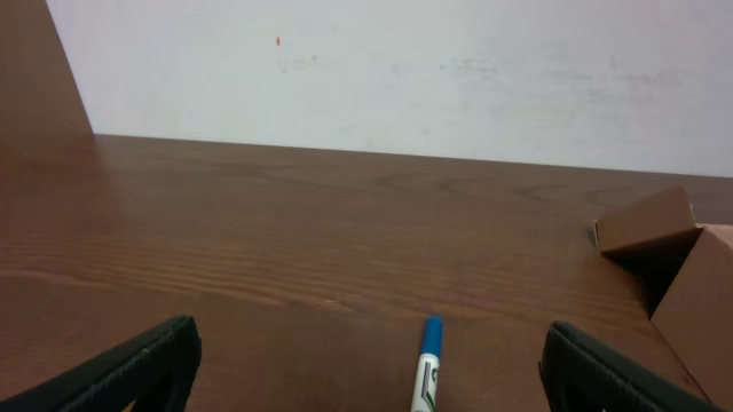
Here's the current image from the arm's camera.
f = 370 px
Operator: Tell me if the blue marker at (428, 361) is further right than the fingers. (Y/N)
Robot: Y
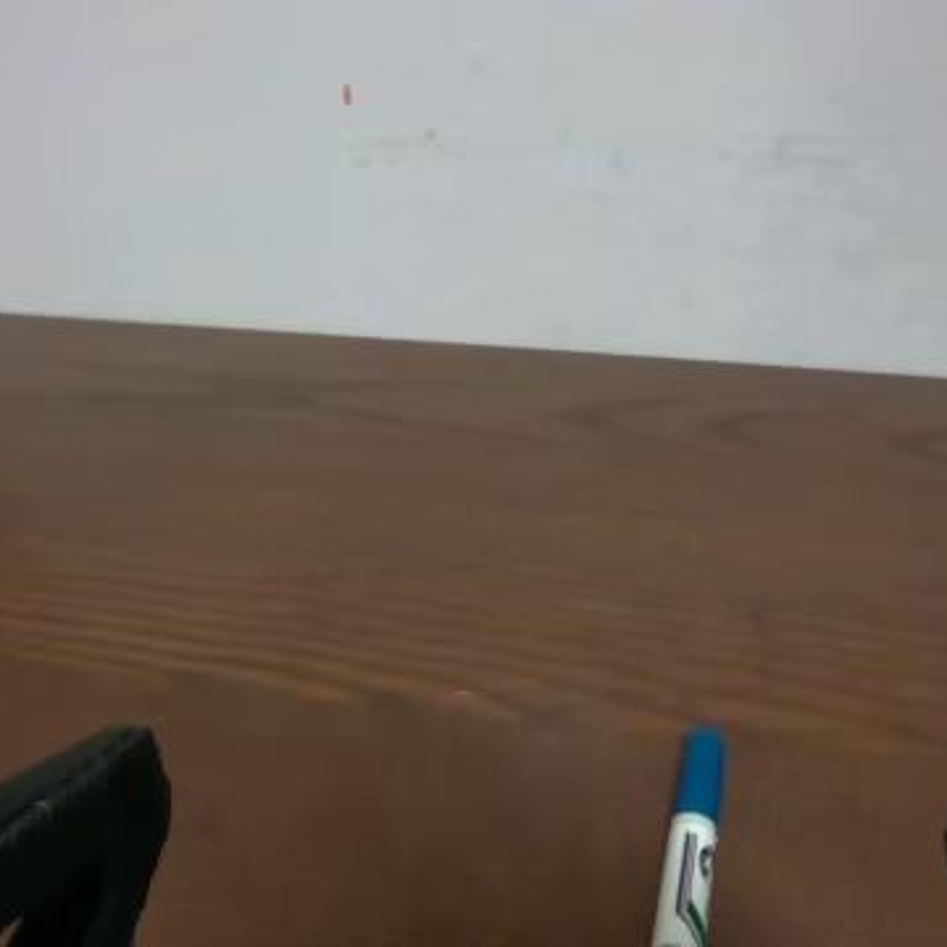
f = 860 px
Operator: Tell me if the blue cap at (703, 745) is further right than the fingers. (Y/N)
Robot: Y
